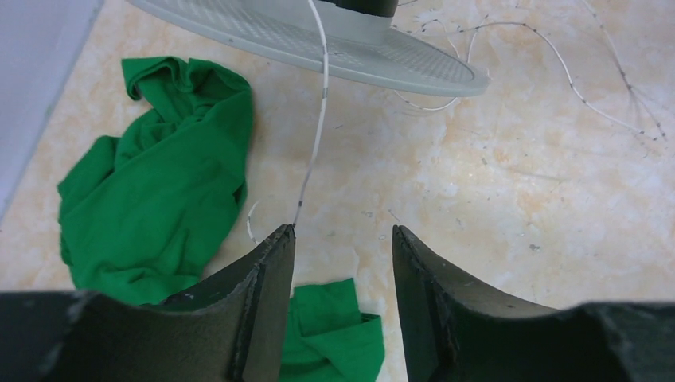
Q: Who is nearer to the camera, the point at [136, 274] or the point at [419, 339]?
A. the point at [136, 274] B. the point at [419, 339]
A: B
Q: depth from camera for the point at [329, 50]
A. 6 cm B. 13 cm
A: B
Q: Camera distance of the point at [349, 161]?
A. 33 cm B. 103 cm C. 71 cm D. 48 cm
A: A
Q: Compare the depth of the point at [409, 205] and the point at [460, 85]; which is closer to the camera?
A. the point at [409, 205] B. the point at [460, 85]
A: B
Q: Depth estimate for the point at [435, 157], please.
A. 15 cm B. 69 cm C. 32 cm
A: C
